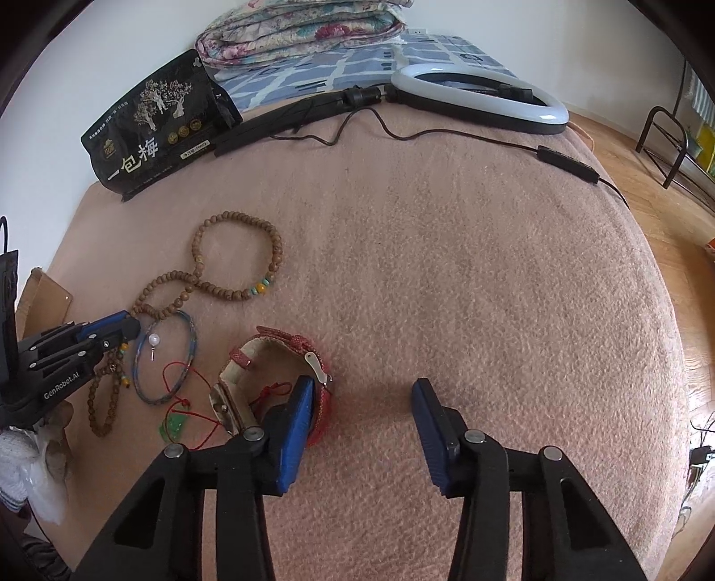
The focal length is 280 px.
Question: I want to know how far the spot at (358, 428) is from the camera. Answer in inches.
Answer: 4.7 in

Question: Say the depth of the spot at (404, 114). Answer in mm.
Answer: 247 mm

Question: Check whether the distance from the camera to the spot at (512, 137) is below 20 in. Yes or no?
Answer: yes

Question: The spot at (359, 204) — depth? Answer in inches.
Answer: 7.3 in

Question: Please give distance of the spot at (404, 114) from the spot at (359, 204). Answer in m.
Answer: 0.164 m

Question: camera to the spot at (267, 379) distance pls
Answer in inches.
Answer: 5.3 in

